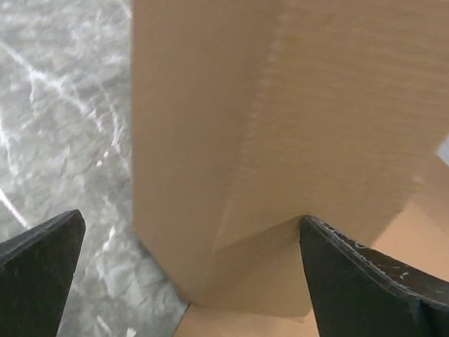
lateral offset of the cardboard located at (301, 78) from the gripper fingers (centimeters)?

It's 3.3 cm to the right.

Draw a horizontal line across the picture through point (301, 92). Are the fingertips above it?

No.

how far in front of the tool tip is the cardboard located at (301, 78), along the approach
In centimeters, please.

Looks like 0.9 cm.

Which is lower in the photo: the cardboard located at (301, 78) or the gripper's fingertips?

In the photo, the gripper's fingertips appear lower than the cardboard located at (301, 78).

